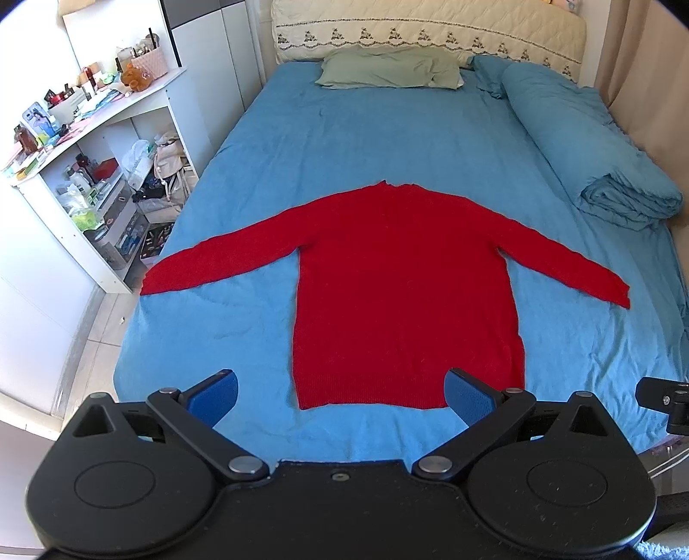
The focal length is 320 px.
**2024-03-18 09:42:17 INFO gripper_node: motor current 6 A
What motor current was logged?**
6 A

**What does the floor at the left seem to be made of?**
Light-coloured tiles

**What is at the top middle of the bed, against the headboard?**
It is a pale green pillow.

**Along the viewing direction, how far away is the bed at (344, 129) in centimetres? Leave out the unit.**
98.2

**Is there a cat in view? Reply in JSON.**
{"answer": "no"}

